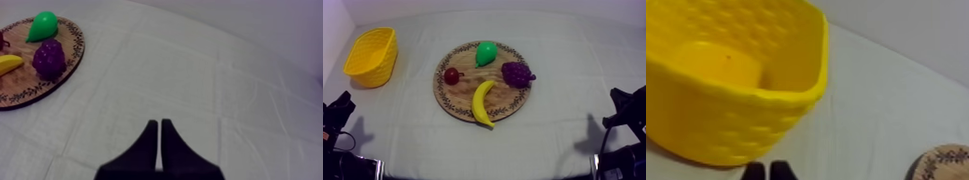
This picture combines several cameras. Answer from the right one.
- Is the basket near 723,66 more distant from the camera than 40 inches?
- no
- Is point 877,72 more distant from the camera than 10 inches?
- yes
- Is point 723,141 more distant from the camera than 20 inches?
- no
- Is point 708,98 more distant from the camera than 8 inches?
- yes
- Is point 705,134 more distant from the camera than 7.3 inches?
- yes
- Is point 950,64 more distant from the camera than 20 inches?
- yes
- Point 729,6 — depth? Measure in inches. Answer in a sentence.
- Point 729,6 has a depth from the camera of 18.1 inches.
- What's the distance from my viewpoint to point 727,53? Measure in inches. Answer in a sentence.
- The depth of point 727,53 is 19.1 inches.
